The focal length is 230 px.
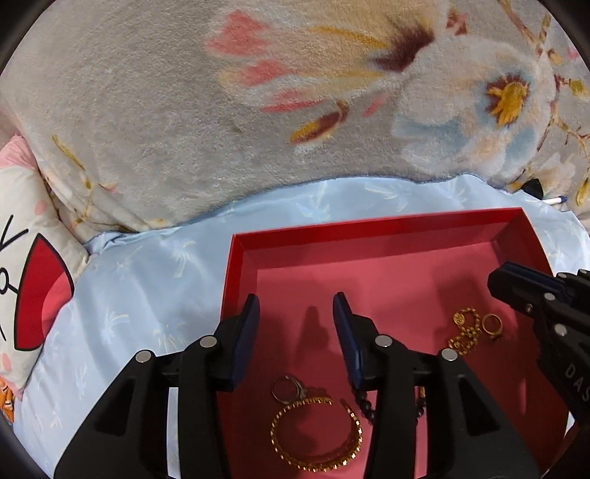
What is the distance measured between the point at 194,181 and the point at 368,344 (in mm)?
226

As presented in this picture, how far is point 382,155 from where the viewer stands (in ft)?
0.660

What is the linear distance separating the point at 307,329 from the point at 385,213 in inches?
4.93

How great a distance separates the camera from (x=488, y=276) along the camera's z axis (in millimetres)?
139

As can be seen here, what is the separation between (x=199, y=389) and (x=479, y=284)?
0.668 feet

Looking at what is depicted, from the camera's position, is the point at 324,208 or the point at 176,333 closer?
the point at 176,333

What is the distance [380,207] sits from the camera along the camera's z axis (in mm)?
203

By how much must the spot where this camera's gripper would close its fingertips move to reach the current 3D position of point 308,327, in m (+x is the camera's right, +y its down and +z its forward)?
(0.009, 0.028, 0.021)

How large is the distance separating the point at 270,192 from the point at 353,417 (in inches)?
8.83

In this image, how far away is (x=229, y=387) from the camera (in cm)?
6.4

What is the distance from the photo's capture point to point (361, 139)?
0.185 meters

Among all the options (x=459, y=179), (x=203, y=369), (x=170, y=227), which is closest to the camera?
(x=203, y=369)

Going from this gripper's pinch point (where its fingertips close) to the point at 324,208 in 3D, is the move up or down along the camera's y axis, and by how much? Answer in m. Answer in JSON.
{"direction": "up", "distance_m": 0.065}

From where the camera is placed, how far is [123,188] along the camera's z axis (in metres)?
0.213

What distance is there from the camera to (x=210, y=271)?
203mm

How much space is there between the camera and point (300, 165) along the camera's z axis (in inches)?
8.38

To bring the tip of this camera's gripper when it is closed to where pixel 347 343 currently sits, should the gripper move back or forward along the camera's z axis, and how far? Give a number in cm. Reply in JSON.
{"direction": "back", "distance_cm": 4.6}

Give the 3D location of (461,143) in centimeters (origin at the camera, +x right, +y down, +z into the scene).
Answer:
(17.0, -9.8, 17.0)

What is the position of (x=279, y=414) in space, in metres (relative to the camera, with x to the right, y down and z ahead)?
(-0.010, 0.116, 0.117)

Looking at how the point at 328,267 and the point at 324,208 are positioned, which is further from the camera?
the point at 324,208

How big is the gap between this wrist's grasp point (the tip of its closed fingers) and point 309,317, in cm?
3.5

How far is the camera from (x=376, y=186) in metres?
0.214

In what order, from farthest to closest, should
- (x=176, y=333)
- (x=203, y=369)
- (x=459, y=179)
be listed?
1. (x=459, y=179)
2. (x=176, y=333)
3. (x=203, y=369)

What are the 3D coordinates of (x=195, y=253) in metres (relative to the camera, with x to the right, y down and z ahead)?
(-0.103, 0.015, 0.220)

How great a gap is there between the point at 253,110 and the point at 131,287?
0.218m

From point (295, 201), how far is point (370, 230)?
0.111 m

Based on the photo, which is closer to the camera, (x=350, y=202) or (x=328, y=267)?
(x=328, y=267)
